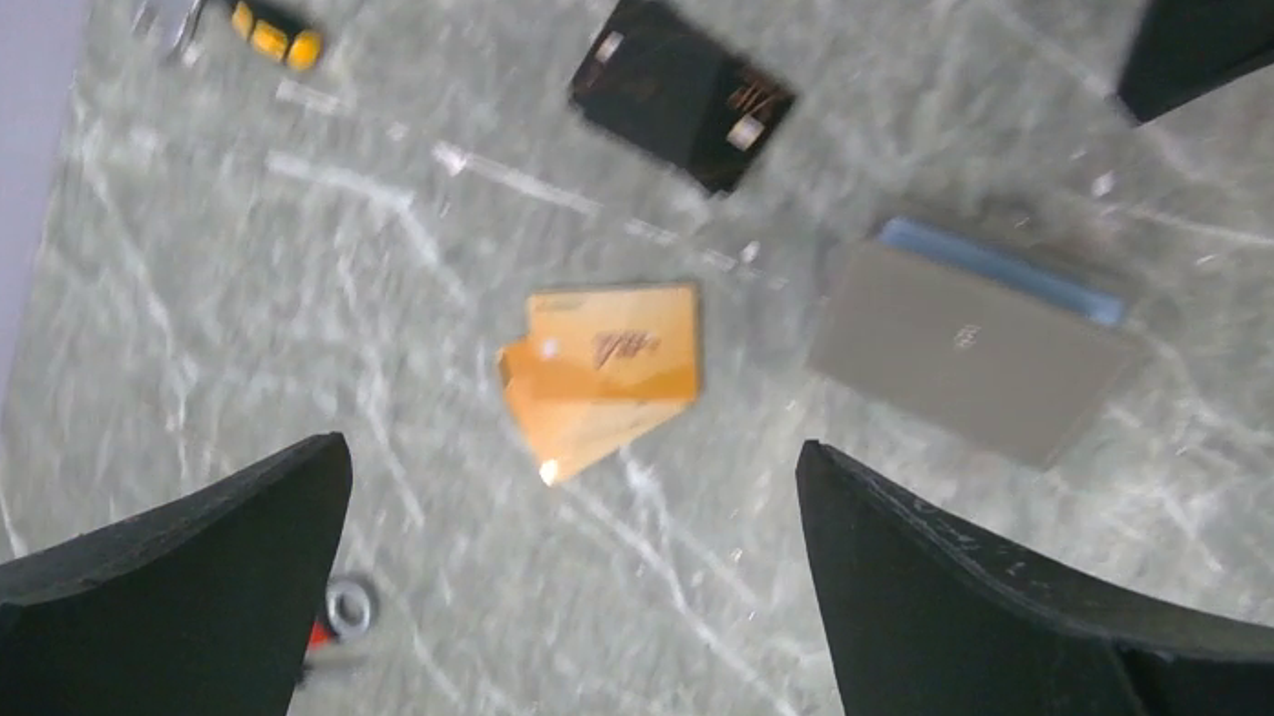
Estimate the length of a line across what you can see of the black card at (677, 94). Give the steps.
Real span: about 5.8 cm
Opposite edges: (641, 149), (714, 40)
Span in the image = sqrt((714 - 641)^2 + (149 - 40)^2) = 131 px
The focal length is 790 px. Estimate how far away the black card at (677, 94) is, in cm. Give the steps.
Distance from the camera = focal length * real span / span in the image = 790 * 5.8 / 131 = 35.0 cm
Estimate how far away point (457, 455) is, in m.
0.426
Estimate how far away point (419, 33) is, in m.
0.414
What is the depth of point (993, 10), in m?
0.321
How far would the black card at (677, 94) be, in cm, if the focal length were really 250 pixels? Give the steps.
Distance from the camera = focal length * real span / span in the image = 250 * 5.8 / 131 = 11.1 cm
